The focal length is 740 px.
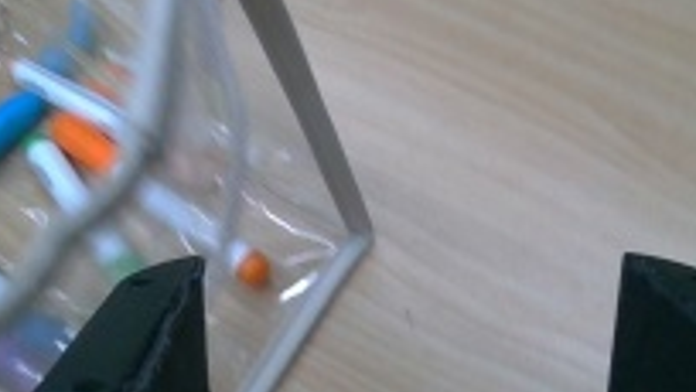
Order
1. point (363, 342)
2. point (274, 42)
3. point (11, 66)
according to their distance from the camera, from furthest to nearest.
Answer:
point (11, 66) → point (363, 342) → point (274, 42)

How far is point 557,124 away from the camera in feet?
1.130

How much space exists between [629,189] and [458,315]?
96 mm

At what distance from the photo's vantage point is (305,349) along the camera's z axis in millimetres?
295

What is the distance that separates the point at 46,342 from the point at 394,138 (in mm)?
175

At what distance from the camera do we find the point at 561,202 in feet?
1.058

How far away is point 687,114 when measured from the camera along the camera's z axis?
1.122 feet

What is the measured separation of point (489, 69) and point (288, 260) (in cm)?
13.8

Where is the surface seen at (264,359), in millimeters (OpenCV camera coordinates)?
(-33, 65, 289)

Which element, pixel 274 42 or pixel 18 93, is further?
pixel 18 93

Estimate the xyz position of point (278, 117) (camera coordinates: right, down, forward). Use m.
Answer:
(-0.033, -0.037, 0.360)

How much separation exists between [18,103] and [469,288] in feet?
0.754

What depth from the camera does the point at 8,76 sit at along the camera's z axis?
0.388m

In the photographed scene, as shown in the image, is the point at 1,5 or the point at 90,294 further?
the point at 1,5

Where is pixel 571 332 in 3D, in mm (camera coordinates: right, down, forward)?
(89, 54, 291)

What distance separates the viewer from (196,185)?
1.122 ft

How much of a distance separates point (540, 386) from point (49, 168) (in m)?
0.233

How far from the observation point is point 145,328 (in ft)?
0.266

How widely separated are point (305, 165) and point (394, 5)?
10.8 cm

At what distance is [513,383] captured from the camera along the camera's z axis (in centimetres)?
28.2

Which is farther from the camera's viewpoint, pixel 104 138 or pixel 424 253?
pixel 104 138

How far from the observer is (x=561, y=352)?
0.941 feet

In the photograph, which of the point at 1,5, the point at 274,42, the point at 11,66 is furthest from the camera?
the point at 1,5
